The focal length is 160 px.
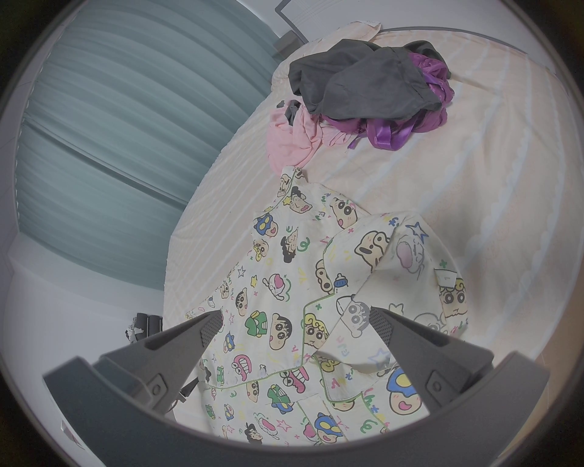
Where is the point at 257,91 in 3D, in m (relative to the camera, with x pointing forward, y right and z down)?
(0.999, -0.278, -1.171)

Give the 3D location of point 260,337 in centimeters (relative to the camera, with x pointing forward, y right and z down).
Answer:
(23.9, -5.4, 17.7)

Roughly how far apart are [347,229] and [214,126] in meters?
1.408

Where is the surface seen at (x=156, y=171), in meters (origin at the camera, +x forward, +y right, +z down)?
(1.044, -1.175, -0.547)

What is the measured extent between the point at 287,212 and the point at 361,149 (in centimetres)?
17.1

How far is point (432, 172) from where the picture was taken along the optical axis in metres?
0.152

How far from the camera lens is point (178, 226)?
1.104 meters

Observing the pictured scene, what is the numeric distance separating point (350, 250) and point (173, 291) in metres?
0.906

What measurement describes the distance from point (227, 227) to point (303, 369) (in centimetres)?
41.0

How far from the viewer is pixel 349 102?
18.2 cm

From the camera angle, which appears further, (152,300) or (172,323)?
(152,300)

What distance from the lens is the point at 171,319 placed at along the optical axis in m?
0.612

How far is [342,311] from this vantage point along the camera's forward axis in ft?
0.558

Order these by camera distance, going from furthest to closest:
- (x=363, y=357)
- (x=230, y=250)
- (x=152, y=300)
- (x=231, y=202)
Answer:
(x=152, y=300) > (x=231, y=202) > (x=230, y=250) > (x=363, y=357)

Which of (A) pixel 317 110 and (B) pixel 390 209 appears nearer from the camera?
(B) pixel 390 209

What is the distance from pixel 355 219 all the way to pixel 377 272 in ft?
0.232

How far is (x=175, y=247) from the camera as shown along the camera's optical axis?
0.942 metres

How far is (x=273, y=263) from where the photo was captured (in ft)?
0.890

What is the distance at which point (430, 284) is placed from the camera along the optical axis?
0.371 feet

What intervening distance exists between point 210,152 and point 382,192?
143.2 cm

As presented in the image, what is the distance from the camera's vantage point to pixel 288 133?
0.313m

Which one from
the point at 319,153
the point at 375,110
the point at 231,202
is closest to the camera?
the point at 375,110

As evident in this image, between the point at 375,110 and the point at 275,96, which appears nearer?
the point at 375,110
